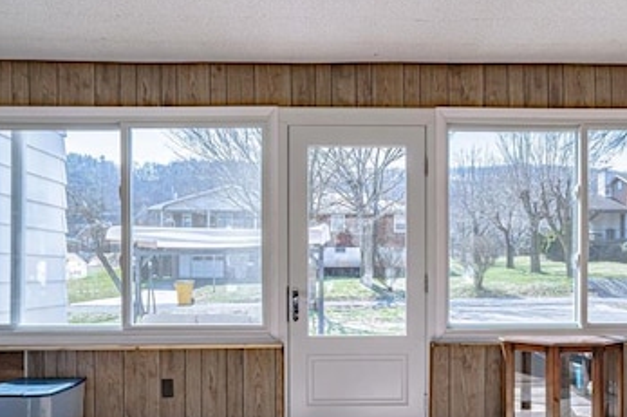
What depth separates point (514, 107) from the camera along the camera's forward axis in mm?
3810

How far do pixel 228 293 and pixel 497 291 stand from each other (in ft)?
5.67

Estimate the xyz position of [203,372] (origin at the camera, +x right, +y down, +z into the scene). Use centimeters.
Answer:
(-68, 104, 375)

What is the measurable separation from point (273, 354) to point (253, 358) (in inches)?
5.0

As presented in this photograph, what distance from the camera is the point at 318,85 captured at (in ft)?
12.8

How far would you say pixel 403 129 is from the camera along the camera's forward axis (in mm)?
3831

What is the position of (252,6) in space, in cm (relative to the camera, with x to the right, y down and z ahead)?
(-29, -97, 308)

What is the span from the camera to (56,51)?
3.79 metres

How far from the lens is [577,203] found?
12.4ft

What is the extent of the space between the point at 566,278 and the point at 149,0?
2890 mm

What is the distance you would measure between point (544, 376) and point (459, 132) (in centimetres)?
160

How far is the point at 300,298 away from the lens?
3776mm

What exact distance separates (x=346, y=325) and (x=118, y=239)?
1.54 metres

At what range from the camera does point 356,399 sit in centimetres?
369

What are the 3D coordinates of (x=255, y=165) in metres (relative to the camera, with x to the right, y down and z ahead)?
(-0.36, -0.26, 3.91)

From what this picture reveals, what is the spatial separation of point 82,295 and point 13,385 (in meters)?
0.66

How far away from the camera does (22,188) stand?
399 centimetres

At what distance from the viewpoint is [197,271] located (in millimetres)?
3869
